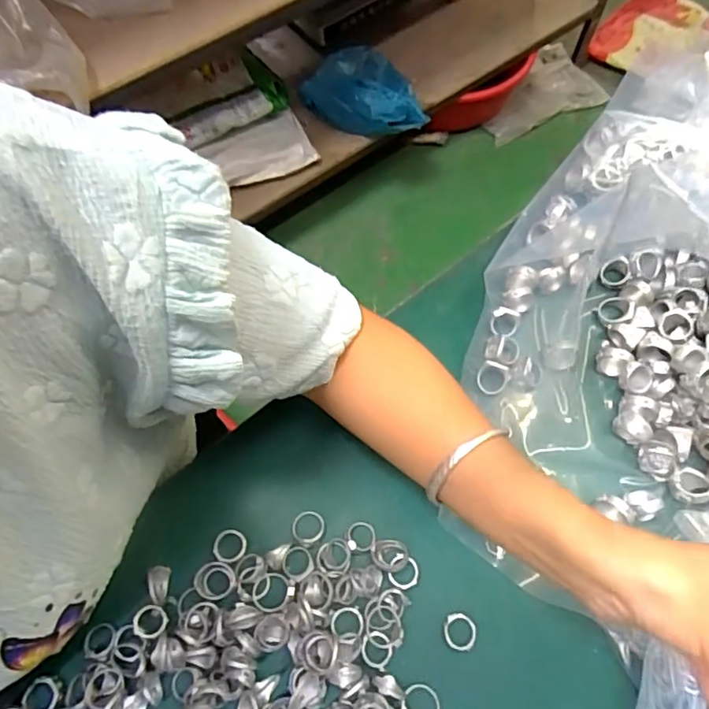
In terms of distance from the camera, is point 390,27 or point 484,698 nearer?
point 484,698

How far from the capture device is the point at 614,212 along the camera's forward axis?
0.476m

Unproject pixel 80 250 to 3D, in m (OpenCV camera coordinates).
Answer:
(-0.094, -0.035, 0.186)

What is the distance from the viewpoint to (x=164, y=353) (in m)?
0.227

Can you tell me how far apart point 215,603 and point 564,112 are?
1475 mm

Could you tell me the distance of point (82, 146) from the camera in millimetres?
186

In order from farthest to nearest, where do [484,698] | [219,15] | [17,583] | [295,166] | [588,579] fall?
[295,166] > [219,15] > [484,698] > [588,579] > [17,583]

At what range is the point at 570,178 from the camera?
1.651 ft

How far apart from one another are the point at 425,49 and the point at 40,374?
135.2 centimetres

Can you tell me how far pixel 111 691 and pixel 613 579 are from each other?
12.42 inches

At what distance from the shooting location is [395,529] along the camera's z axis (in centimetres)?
39.6

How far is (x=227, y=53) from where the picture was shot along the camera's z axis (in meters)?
1.173

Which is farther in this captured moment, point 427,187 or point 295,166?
point 427,187

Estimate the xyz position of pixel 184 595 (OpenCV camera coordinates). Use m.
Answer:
(-0.117, 0.166, 0.375)

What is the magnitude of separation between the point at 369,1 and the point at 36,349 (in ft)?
4.335

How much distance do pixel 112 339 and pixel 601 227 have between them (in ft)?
1.353

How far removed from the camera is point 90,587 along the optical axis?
0.265 meters

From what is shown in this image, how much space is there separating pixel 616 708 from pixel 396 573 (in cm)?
16.0

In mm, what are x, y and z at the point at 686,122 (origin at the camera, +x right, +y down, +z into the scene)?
(317, -222, 520)

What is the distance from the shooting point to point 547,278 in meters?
0.460

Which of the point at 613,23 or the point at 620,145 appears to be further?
the point at 613,23

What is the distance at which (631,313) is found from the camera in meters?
0.444

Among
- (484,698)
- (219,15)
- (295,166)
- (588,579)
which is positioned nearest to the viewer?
(588,579)
